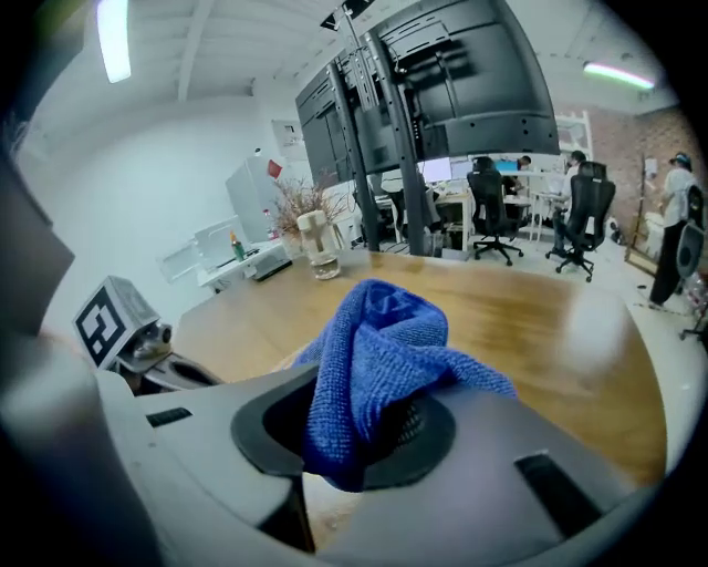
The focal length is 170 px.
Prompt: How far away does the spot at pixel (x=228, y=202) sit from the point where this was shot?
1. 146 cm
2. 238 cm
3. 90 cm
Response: 1

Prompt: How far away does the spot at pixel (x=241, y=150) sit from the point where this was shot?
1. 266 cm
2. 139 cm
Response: 2

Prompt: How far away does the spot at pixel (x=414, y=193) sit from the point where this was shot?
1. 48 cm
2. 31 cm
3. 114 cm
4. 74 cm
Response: 1

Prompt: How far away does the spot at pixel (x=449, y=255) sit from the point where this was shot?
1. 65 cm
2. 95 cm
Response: 1

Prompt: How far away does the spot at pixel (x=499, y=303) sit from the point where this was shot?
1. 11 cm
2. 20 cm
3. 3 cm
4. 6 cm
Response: 2

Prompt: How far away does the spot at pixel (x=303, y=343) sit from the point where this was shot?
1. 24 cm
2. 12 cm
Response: 1

